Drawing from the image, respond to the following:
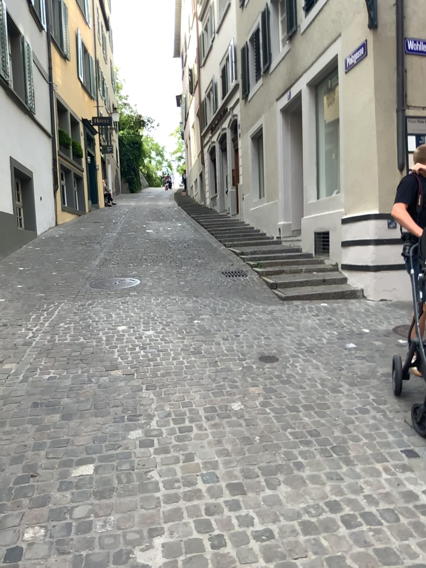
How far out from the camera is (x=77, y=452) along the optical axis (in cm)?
263

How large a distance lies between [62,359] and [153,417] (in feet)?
4.38

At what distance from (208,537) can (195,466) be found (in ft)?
1.78

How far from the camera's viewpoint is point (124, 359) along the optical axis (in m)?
4.03

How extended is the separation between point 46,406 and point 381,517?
2184 mm

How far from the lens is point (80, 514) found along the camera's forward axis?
2.14m

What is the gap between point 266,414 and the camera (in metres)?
3.07

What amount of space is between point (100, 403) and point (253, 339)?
1.78 metres

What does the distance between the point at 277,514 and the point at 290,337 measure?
257cm

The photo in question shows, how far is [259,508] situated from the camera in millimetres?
2178

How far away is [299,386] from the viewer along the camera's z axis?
3506 mm

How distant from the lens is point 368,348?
13.9 feet

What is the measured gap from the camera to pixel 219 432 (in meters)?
2.86

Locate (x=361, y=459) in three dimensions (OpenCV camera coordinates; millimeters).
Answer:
(818, 992, 2576)

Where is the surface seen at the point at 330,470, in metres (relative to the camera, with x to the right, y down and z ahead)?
(0.62, 1.01, 2.47)

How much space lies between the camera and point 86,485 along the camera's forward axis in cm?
234

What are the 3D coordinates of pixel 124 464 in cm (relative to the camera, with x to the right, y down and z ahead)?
(-47, 100, 253)
